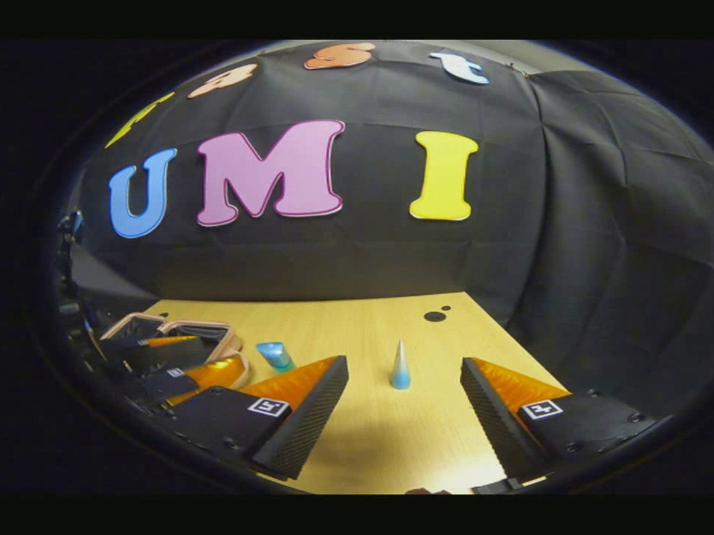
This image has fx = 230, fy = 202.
What's the straight distance from the light wooden table at (x=372, y=438) over to the bottle at (x=274, y=355)?
Around 181 mm, point to point.
Tell me which of the bottle at (x=274, y=355) and the point at (x=489, y=206) is more distant from the lens.
It's the point at (x=489, y=206).
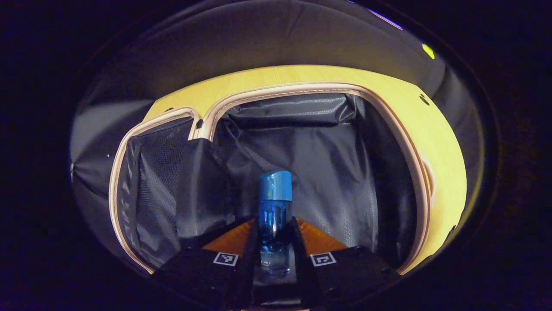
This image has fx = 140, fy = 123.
What's the straight distance from the blue bottle at (x=274, y=216) over to the point at (x=318, y=67)?
Around 415 mm, point to point.
Tell me which of the blue bottle at (x=274, y=216) and the point at (x=269, y=106) is more distant from the lens.
It's the point at (x=269, y=106).
